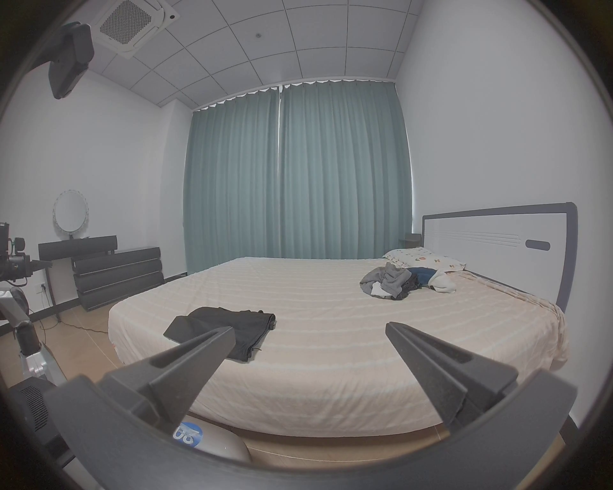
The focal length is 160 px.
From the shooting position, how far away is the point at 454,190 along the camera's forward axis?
1.026m

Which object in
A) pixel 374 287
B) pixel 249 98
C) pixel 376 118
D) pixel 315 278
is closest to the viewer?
pixel 374 287

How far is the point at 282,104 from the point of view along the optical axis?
1842 mm

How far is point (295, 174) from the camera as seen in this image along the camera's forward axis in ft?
6.348

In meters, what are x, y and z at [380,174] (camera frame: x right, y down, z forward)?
(0.883, -0.842, 1.783)

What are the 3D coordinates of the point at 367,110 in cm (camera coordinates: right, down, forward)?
(78.8, -174.9, 169.2)

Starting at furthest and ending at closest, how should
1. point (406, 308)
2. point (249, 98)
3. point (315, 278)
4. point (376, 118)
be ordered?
point (249, 98) > point (376, 118) > point (315, 278) > point (406, 308)

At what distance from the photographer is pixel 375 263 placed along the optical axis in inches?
56.44

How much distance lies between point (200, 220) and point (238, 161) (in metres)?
1.020

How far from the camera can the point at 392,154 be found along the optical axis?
67.88 inches

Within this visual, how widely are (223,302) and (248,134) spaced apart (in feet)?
7.394

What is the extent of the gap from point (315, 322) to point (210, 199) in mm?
2326

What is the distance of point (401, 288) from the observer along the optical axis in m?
0.671

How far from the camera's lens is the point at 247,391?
0.303 metres

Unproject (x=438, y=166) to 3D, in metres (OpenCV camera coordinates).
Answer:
(1.218, -0.732, 1.190)

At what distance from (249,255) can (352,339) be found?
1.937 m

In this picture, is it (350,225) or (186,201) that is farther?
(186,201)

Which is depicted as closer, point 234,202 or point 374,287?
point 374,287

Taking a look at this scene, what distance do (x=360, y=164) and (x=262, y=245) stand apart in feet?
5.169

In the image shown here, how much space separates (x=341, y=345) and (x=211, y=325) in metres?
0.407

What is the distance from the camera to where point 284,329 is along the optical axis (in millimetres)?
499

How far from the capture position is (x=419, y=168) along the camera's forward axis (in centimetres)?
153.5
